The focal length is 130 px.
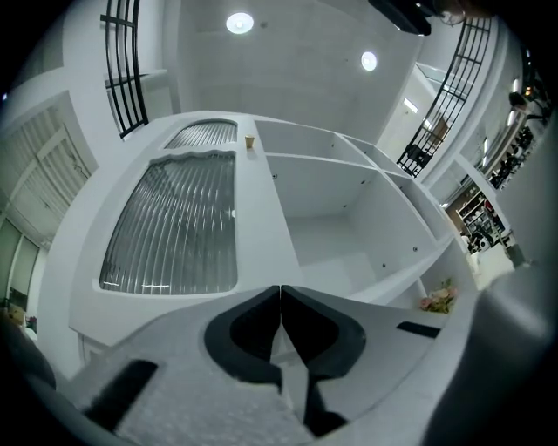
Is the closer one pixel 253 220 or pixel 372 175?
pixel 253 220

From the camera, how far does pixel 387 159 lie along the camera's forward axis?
54.8 cm

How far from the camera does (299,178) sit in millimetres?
345

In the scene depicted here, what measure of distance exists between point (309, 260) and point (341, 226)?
22.1 centimetres

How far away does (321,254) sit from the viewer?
1.399 feet

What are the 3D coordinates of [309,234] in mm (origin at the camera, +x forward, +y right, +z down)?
(465, 111, 44)

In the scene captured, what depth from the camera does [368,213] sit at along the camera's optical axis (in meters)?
0.44

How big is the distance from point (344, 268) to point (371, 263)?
0.13 m

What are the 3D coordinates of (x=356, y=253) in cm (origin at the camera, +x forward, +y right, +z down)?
(45.1, 29.1, 11.6)

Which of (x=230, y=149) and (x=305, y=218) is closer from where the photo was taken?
(x=230, y=149)

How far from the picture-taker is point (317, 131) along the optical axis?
0.53 meters

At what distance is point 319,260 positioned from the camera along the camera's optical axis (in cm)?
41.2

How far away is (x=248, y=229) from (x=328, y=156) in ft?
2.18

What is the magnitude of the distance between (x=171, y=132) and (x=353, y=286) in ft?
2.45

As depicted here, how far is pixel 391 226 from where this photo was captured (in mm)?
347

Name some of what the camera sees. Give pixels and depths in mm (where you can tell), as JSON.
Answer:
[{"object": "white cabinet door", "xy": [174, 226]}, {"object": "small cup", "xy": [248, 140], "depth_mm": 230}, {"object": "open shelves", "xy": [336, 197], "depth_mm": 452}]

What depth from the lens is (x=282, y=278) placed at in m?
0.12
